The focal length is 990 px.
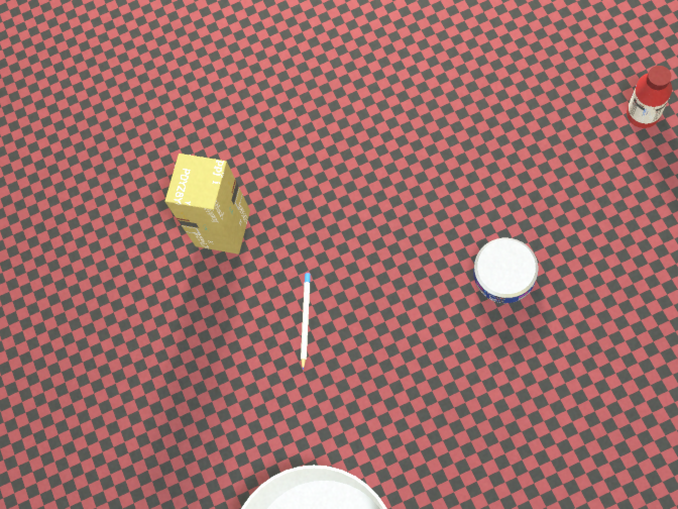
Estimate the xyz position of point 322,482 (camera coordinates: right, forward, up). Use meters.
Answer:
(-0.022, 1.293, -0.298)

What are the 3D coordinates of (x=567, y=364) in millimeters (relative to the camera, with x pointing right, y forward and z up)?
(304, 1319, -146)

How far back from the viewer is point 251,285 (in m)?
1.396

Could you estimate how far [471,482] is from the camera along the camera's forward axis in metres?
1.280

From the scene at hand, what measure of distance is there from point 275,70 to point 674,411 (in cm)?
75.1

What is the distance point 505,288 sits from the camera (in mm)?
1324

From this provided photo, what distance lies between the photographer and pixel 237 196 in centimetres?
135.1

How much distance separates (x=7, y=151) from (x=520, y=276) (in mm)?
792

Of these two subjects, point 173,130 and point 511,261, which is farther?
point 173,130

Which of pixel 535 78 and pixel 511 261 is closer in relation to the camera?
pixel 511 261

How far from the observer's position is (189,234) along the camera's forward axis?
1374 millimetres

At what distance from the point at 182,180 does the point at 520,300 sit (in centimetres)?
48.4

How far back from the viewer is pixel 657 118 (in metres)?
1.399

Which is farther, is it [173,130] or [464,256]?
[173,130]

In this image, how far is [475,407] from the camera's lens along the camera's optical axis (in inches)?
51.61

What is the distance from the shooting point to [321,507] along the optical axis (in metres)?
1.283

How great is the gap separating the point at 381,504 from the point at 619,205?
1.781 feet
